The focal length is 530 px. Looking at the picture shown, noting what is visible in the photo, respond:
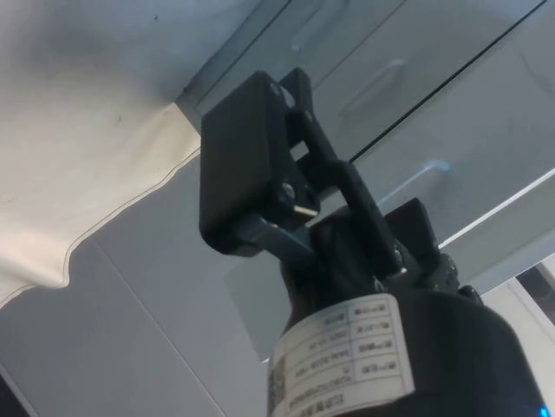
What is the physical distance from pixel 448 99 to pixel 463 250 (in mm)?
214

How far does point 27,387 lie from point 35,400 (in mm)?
41

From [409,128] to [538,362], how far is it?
1.194 metres

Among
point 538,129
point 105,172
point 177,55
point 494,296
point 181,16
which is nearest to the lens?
point 538,129

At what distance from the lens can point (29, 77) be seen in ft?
1.249

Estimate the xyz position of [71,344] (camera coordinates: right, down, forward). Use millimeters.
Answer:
(-539, 328, 1379)

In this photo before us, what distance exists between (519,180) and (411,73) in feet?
0.691

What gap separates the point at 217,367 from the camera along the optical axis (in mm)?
1346

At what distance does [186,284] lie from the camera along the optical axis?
1.365 meters

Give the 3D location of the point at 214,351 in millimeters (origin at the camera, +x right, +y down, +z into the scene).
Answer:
(-165, 340, 1349)

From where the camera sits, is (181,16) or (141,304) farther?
(141,304)

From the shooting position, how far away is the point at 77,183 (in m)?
0.600

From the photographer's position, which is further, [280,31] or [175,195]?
[175,195]

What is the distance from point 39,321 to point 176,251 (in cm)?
40.2

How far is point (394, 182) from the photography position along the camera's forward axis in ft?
1.100

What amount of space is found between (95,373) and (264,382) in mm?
438

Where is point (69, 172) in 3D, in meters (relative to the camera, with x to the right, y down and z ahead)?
(-0.222, -0.048, 0.561)

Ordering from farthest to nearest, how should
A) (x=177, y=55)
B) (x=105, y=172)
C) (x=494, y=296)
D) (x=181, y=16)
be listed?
(x=494, y=296)
(x=105, y=172)
(x=177, y=55)
(x=181, y=16)

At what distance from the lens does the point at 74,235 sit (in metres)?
0.753

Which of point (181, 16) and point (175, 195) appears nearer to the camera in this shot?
point (181, 16)

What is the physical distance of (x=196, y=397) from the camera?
4.413 feet

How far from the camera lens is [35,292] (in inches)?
54.82

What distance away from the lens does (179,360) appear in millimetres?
1355
